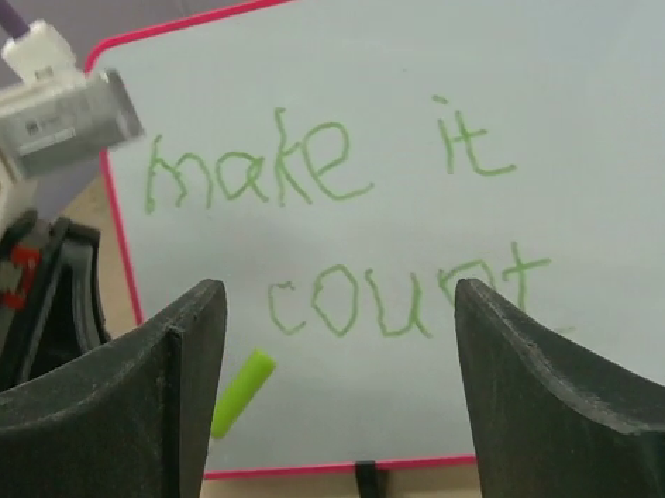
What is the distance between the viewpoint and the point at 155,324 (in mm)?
112

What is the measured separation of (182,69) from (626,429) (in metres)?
0.368

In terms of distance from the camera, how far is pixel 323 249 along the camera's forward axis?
38.0 cm

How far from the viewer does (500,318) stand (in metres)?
0.114

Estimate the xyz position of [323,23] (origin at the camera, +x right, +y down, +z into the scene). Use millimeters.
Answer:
(-5, -134, 358)

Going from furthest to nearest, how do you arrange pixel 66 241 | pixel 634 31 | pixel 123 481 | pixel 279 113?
1. pixel 279 113
2. pixel 634 31
3. pixel 66 241
4. pixel 123 481

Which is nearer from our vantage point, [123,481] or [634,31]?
[123,481]

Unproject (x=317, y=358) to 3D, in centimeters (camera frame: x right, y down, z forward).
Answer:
(-0.9, 6.9, 39.2)

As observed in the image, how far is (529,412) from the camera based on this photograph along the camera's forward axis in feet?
0.305

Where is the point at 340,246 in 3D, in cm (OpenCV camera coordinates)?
(0.5, -0.2, 37.7)

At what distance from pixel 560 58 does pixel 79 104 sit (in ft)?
0.831

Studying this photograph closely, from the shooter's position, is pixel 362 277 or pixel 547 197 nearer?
pixel 547 197

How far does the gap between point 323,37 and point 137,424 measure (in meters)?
0.312

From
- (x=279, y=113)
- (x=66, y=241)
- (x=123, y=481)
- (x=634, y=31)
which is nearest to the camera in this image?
(x=123, y=481)

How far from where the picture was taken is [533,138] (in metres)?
0.339

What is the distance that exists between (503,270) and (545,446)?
279 mm

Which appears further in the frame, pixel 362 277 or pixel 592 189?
pixel 362 277

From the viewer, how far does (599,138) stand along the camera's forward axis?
331 millimetres

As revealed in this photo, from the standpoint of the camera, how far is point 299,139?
0.372 metres

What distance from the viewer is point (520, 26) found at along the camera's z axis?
1.089 ft

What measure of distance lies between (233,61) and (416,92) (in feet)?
0.376

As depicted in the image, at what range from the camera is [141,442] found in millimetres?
88
